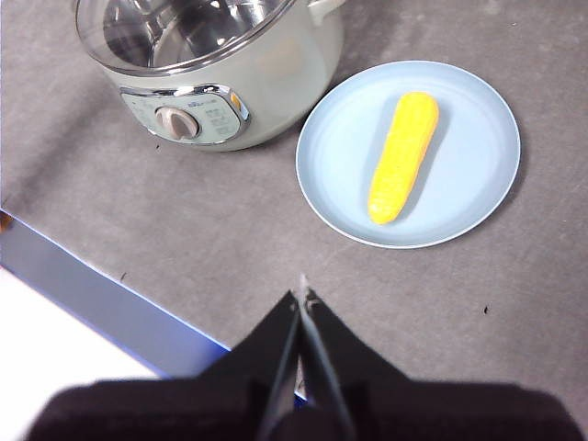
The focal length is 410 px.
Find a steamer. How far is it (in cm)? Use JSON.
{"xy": [277, 83], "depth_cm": 37.6}
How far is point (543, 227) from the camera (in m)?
0.348
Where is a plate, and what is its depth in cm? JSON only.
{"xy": [469, 175], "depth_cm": 37.8}
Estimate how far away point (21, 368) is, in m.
0.421
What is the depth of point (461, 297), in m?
0.341
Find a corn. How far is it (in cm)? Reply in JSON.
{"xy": [403, 159], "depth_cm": 36.3}
